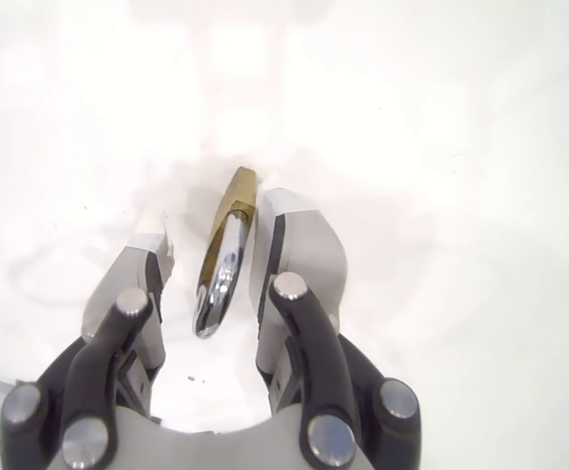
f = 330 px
From the camera, how far is the brass padlock near (237,195)? Round it.
Answer: about 0.11 meters
Please determine whether the surface at (110,250) is closer to the camera than the chrome shackle near (219,283). Write 1 for yes and 0 for no.
Answer: 0
Quick one: depth of the surface at (169,365)? Round it.
Answer: about 0.19 meters
Compute the depth of the surface at (326,380) in camera coordinates. Round it.
Answer: about 0.07 meters
What is the true 3D distance from the chrome shackle near (219,283) to the brass padlock near (237,195)? Round it.
Answer: about 0.03 meters
Checking: how far is the surface at (456,142) from my camera right now? Round it.
Answer: about 0.13 meters
How far is the surface at (67,113) from me, looking through this camera? Round it.
Answer: about 0.11 meters
